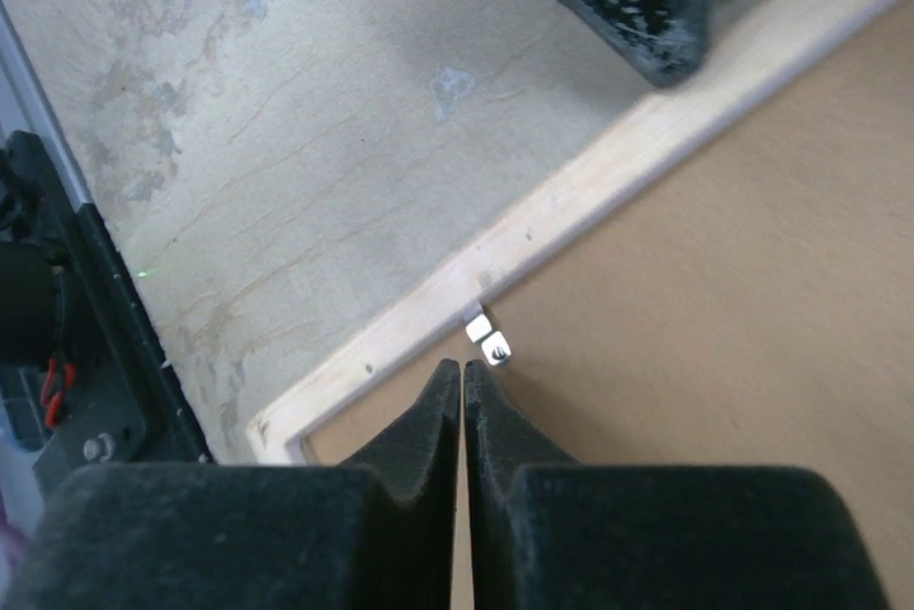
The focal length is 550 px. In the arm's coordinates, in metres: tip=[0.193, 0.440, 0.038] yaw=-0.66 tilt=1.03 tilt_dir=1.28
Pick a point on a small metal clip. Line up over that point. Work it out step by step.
Small metal clip: at (486, 337)
Where the gripper would land: (483, 368)
Gap right in the image ≈ 0.000 m
Gap up in the image ≈ 0.009 m
Image right, in the arm's axes = (cos(yaw), sin(yaw)) = (cos(-0.66), sin(-0.66)) = (0.790, -0.613)
Image up, in the arm's axes = (-sin(yaw), cos(yaw)) = (0.613, 0.790)
Move = gap right * image right + gap up * image up = 0.000 * (0.790, -0.613) + 0.009 * (0.613, 0.790) = (0.006, 0.007) m
New position = tip + move = (0.193, 0.440) + (0.006, 0.007) = (0.199, 0.447) m
Distance to move = sqrt(0.006^2 + 0.007^2) = 0.009 m
Lined up before the move (within 0.02 m)? 0.009 < 0.02, so yes
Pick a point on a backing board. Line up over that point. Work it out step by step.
Backing board: at (744, 318)
Where the gripper would land: (483, 368)
Gap right in the image ≈ 0.068 m
Gap up in the image ≈ 0.014 m
Image right, in the arm's axes = (cos(yaw), sin(yaw)) = (cos(-0.66), sin(-0.66)) = (0.790, -0.613)
Image up, in the arm's axes = (-sin(yaw), cos(yaw)) = (0.613, 0.790)
Move = gap right * image right + gap up * image up = 0.068 * (0.790, -0.613) + 0.014 * (0.613, 0.790) = (0.062, -0.031) m
New position = tip + move = (0.193, 0.440) + (0.062, -0.031) = (0.255, 0.409) m
Distance to move = sqrt(0.062^2 + (-0.031)^2) = 0.069 m
Lined up before the move (within 0.02 m)? 0.069 >= 0.02, so no
